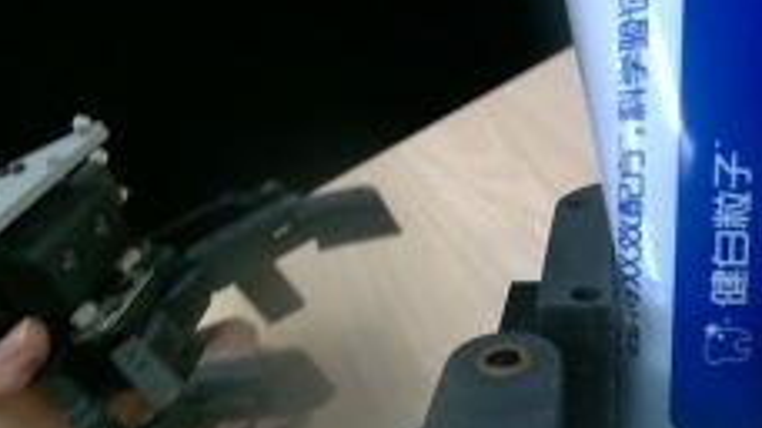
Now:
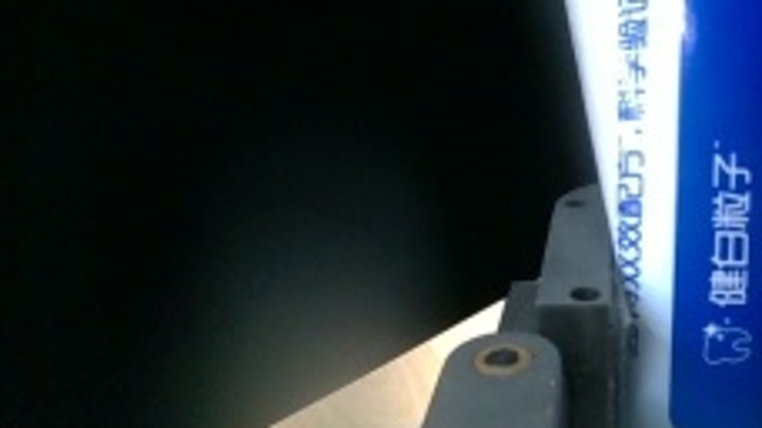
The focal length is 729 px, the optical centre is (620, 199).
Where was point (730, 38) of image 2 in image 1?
moved
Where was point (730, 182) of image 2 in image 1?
moved
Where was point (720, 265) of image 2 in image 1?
moved
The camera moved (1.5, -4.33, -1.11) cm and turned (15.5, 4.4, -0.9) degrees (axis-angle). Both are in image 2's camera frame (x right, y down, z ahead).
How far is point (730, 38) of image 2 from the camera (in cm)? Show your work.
Match in image 1: it moved, so can't triangulate
Depth ≈ 7.5 cm
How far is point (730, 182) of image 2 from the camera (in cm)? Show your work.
Match in image 1: it moved, so can't triangulate
Depth ≈ 7.9 cm
